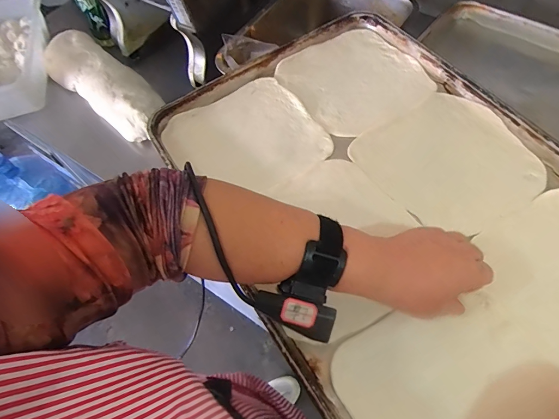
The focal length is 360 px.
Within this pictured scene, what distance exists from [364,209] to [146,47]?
0.729 meters

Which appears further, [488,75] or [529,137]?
[488,75]

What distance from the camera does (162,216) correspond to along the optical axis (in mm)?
273

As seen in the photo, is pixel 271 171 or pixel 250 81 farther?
pixel 250 81

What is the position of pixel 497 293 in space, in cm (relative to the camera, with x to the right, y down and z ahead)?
(22.9, 8.9, 38.2)

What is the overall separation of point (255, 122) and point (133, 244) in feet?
0.965

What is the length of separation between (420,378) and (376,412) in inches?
2.10

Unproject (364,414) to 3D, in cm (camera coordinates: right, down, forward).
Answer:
(7.8, 18.9, 33.5)

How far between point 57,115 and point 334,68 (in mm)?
751

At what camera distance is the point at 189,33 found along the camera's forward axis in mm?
666

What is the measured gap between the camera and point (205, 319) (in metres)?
1.359

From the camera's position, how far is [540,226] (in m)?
0.414

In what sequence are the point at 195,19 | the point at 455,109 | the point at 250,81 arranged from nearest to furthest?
the point at 455,109 → the point at 250,81 → the point at 195,19

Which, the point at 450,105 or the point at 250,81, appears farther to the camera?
the point at 250,81

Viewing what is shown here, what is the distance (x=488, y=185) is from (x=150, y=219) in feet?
1.280

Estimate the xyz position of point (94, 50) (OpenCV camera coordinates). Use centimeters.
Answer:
(-40.1, -34.5, 78.6)

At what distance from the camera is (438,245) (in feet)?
1.068

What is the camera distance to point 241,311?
1227mm

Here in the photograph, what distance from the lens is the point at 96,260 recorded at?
24.4 centimetres

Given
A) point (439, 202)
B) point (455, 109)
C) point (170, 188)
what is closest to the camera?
point (170, 188)

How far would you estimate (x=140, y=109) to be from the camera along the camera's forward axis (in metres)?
0.722

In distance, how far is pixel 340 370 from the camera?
0.350 metres

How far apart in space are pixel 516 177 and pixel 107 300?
461mm
